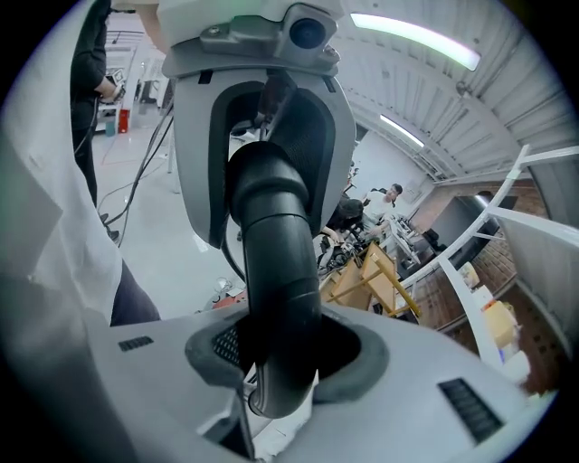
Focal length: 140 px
Camera-to-surface at (373,148) range?
1) 765 centimetres 2) 361 centimetres 3) 170 centimetres 4) 80 centimetres
2) 361 centimetres
I want to know how far the surface at (360,267) is from the surface at (400,212).
1) 391 centimetres 2) 4013 centimetres 3) 1847 centimetres 4) 850 centimetres
1) 391 centimetres
What is the depth value of the surface at (400,212)?
1) 577 centimetres 2) 356 centimetres 3) 220 centimetres
2) 356 centimetres
checking depth order, the surface at (371,162) or the surface at (204,278) nearer the camera?
1) the surface at (204,278) 2) the surface at (371,162)
1) the surface at (204,278)
Is it more than 300 centimetres from the camera to the surface at (399,233)?
1) No 2) Yes
1) No
Of the two, the surface at (330,259) and the surface at (360,267), which one is farther back?
1) the surface at (330,259) 2) the surface at (360,267)
1) the surface at (330,259)
